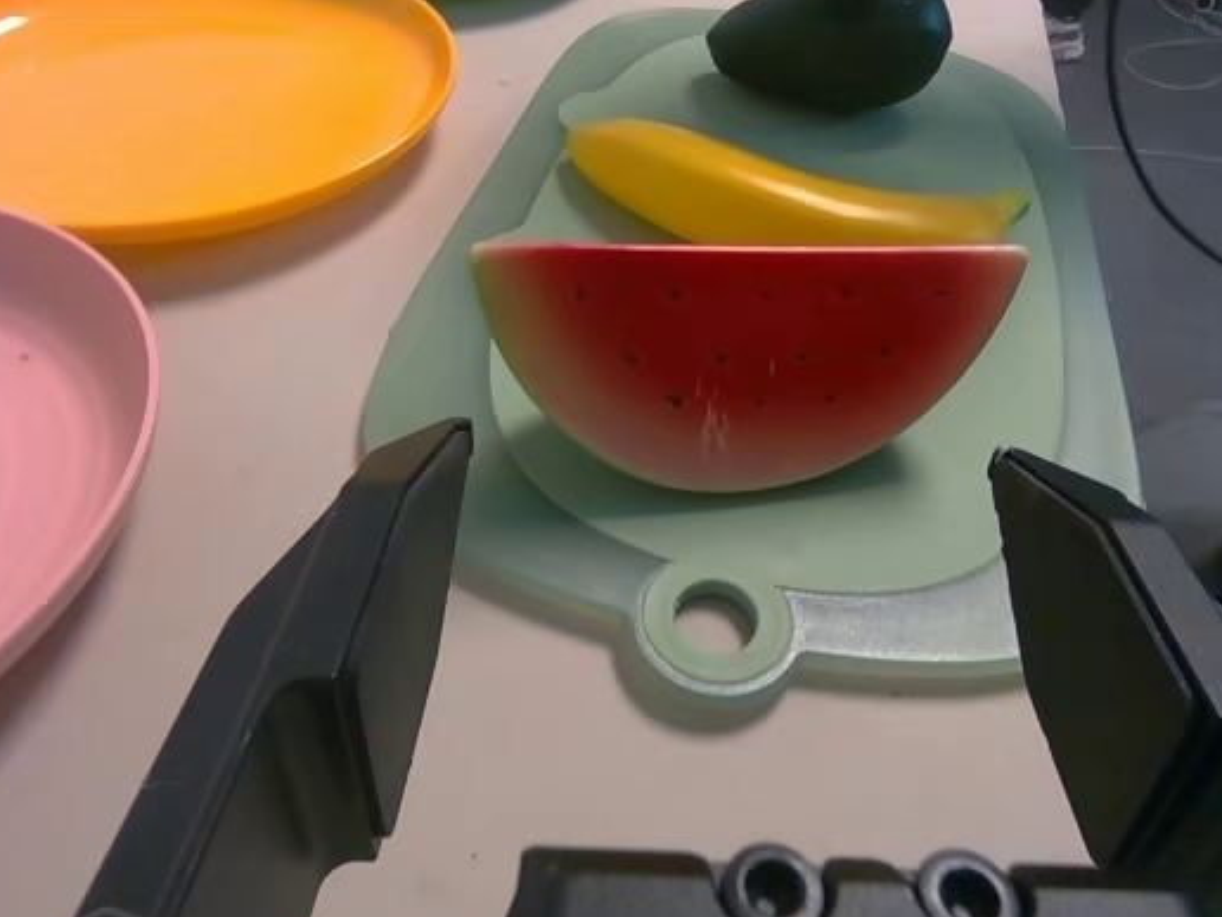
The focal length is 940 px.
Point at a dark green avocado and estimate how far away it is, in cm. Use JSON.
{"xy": [820, 53], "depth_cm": 34.8}
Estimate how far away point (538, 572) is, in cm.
20.9
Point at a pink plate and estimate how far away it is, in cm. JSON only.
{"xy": [24, 337], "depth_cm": 24.8}
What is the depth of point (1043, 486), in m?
0.112
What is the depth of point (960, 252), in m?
0.205
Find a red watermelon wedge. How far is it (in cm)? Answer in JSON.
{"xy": [725, 368], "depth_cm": 20.6}
